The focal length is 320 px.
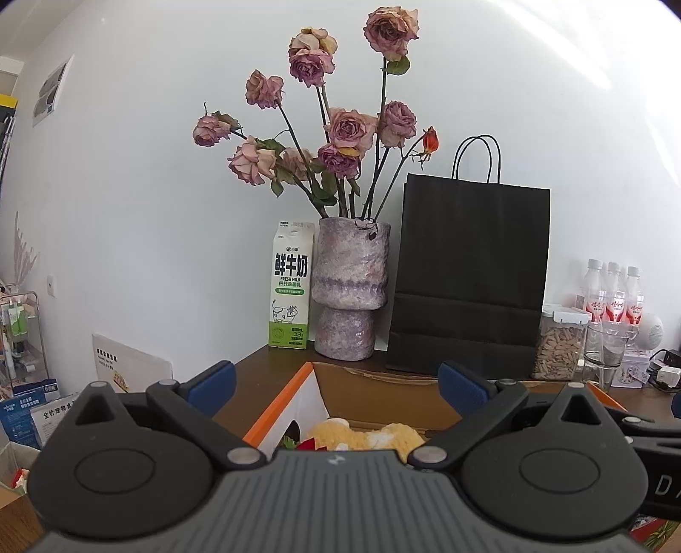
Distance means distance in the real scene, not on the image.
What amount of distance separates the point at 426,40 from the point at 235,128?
0.468 meters

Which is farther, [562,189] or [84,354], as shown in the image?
[84,354]

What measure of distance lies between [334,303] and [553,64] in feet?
2.424

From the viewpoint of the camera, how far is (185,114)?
2.269 ft

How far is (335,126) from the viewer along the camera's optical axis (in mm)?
401

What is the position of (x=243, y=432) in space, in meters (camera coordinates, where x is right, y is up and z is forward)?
(-0.098, -0.154, 0.295)

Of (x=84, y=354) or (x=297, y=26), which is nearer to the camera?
(x=297, y=26)

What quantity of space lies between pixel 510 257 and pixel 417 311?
17.8 cm

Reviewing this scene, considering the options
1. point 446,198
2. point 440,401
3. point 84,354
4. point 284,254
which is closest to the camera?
point 440,401

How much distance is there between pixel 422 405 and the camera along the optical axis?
0.311 m

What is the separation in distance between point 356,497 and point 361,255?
1.538 feet

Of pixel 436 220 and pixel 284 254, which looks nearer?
pixel 436 220

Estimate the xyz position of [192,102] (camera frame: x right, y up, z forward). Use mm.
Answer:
(-387, 486, 683)

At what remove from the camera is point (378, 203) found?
1.928ft

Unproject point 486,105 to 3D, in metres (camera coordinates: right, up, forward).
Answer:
(0.306, 0.370, 0.528)

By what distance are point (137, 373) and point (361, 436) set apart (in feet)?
2.932

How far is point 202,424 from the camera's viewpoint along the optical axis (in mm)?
69

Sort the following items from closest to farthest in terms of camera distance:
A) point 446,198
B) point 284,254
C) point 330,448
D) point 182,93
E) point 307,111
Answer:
point 330,448, point 446,198, point 284,254, point 307,111, point 182,93

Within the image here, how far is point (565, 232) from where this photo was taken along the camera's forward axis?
1.696 feet

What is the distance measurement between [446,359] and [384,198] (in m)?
0.315

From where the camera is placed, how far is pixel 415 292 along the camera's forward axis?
499 millimetres

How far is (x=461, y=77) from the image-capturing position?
0.531 metres

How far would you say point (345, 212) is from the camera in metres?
0.505
